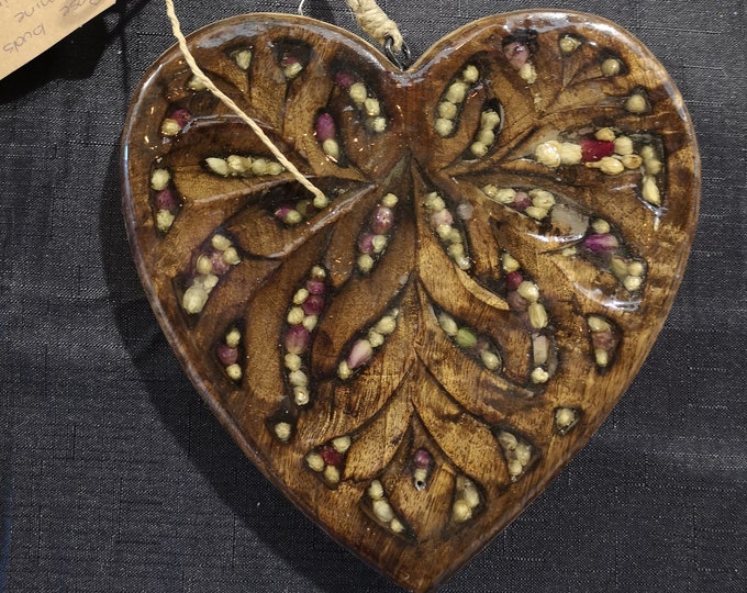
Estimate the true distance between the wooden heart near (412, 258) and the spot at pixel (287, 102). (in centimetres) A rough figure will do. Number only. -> 6
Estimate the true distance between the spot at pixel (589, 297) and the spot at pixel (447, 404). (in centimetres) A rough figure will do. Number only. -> 5
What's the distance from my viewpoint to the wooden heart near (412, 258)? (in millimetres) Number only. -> 352
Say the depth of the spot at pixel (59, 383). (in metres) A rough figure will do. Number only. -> 0.38
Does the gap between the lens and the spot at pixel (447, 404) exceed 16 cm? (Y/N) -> Y.
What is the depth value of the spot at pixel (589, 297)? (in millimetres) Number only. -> 350
